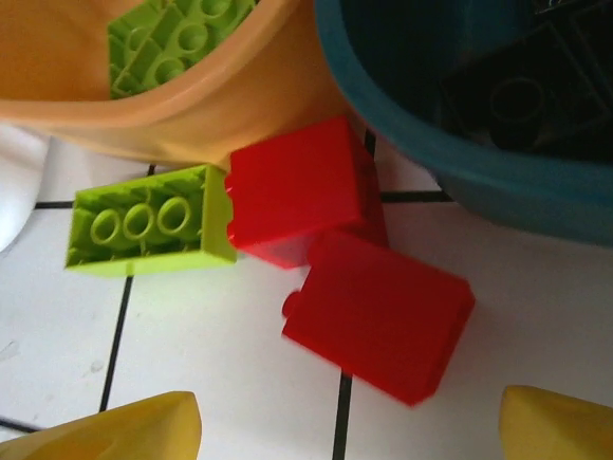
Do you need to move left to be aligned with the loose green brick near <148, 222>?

yep

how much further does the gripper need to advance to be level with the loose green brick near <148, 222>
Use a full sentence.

Only counting the approach direction, the loose green brick near <148, 222> is forward of the fingertip plane by 6.9 centimetres.

